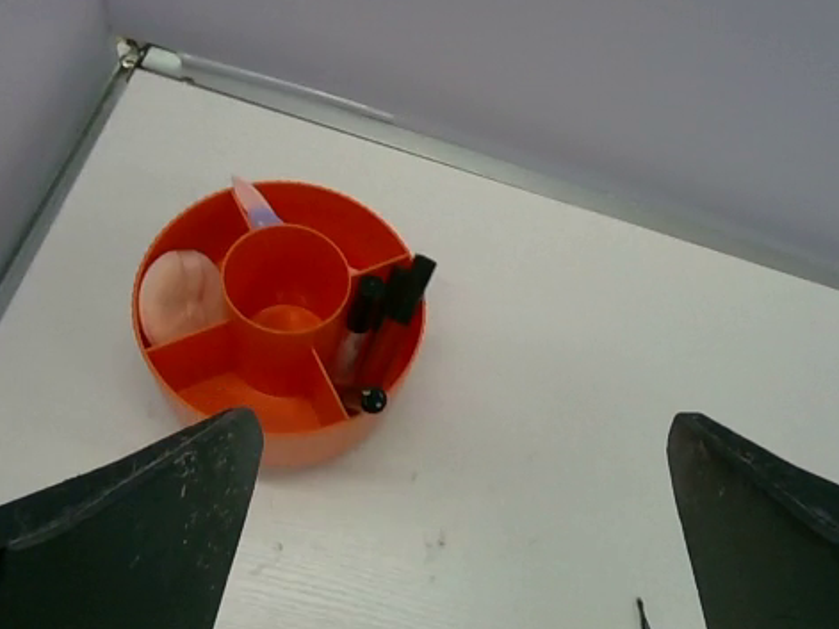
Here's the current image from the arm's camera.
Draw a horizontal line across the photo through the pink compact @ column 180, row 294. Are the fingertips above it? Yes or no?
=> No.
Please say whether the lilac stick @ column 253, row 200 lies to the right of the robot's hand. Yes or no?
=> no
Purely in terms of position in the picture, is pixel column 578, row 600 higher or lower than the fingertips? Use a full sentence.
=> In the picture, pixel column 578, row 600 appears lower than the fingertips.
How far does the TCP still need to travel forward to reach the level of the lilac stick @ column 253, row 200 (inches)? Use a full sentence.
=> Moving straight along its axis, the tool tip reaches the level of the lilac stick @ column 253, row 200 after 8.7 inches.
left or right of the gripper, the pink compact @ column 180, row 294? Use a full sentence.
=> In this image, the pink compact @ column 180, row 294 sits on the gripper's left.
